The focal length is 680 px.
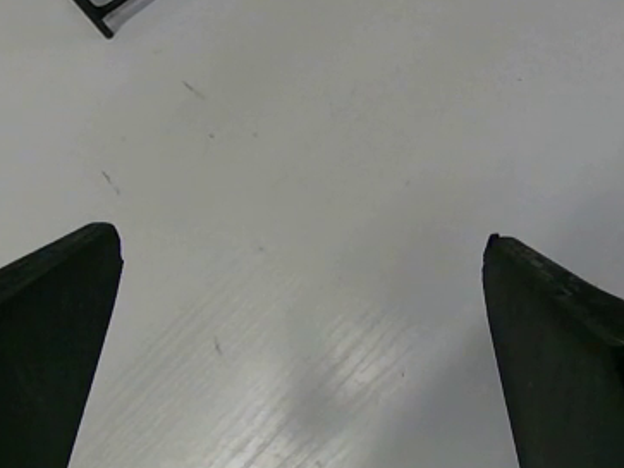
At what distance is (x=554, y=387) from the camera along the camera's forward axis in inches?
4.08

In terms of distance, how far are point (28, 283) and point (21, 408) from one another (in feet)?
0.063

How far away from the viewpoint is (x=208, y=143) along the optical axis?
0.347m

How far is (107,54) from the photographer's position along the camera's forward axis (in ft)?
1.202

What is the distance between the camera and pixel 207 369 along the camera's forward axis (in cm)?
32.3

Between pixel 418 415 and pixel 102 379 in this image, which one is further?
pixel 102 379

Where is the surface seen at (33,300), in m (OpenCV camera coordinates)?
(-0.045, 0.010, 0.111)

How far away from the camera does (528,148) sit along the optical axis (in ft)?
1.065

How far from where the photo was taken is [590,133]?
0.322 meters

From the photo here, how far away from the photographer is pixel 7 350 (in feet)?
0.337

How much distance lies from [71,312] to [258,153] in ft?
0.731

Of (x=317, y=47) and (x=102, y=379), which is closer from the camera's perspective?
(x=102, y=379)

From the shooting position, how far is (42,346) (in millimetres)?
115

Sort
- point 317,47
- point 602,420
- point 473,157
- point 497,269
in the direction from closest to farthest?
point 602,420
point 497,269
point 473,157
point 317,47

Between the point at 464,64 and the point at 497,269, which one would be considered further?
the point at 464,64

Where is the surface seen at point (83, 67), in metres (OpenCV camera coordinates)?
(-0.126, -0.091, 0.366)

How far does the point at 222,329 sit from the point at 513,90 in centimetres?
18.5

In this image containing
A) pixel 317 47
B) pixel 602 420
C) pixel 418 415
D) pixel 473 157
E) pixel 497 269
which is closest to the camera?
pixel 602 420

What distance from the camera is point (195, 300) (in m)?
0.331

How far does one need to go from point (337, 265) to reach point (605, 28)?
18.2cm

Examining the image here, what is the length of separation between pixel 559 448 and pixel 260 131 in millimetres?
264

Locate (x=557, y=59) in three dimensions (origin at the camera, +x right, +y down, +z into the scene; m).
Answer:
(0.124, -0.088, 0.332)

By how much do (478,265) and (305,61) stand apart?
5.41 inches
